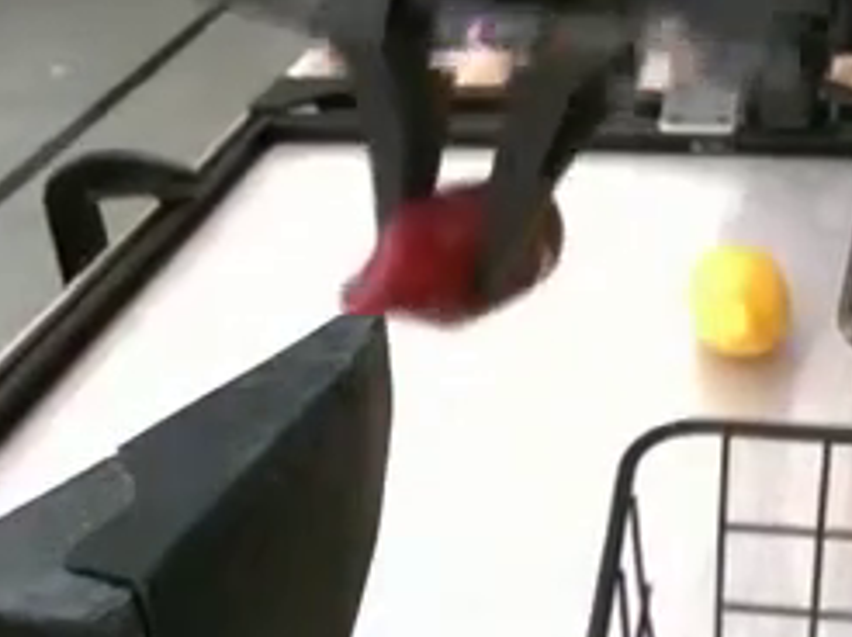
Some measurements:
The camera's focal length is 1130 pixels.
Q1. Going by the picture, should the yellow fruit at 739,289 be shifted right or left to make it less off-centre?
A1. Left

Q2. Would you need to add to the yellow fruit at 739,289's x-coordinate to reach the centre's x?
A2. No

